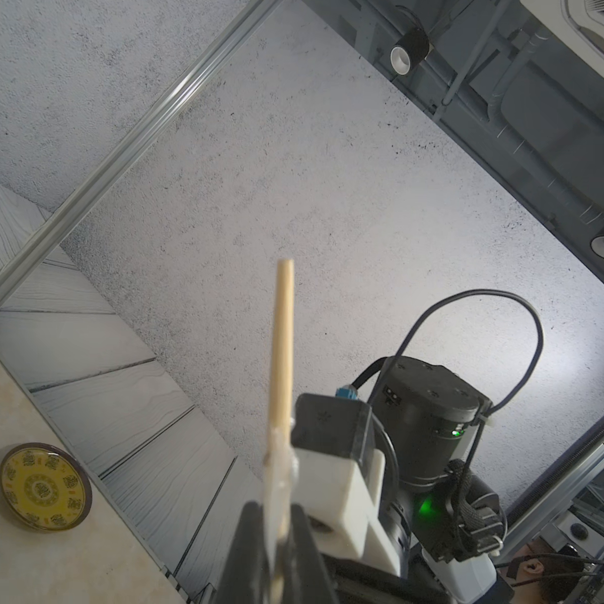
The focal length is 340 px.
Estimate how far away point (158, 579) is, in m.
0.57
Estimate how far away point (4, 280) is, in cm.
67.6
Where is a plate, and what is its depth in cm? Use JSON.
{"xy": [47, 494], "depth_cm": 50.6}
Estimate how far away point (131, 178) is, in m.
0.76
